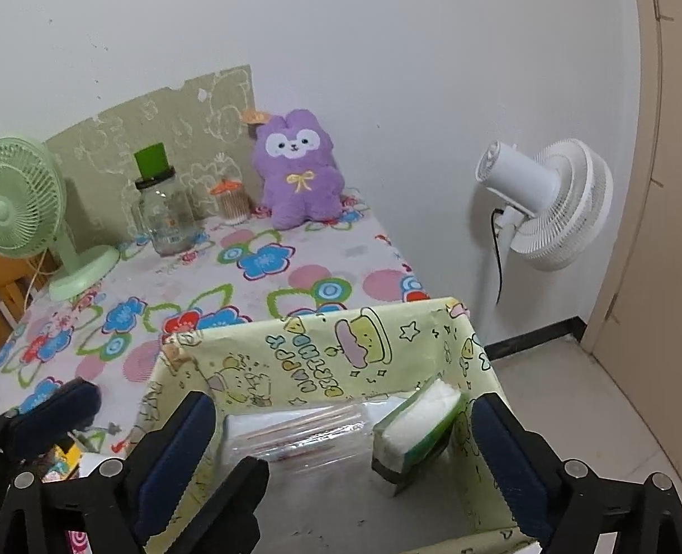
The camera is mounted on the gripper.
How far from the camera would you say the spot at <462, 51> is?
58.0cm
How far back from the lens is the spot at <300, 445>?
23.0cm
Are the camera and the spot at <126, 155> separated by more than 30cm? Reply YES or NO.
YES
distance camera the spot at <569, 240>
51.4cm
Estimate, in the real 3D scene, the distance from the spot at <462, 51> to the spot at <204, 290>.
67.5cm
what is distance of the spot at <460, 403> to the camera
17.4cm
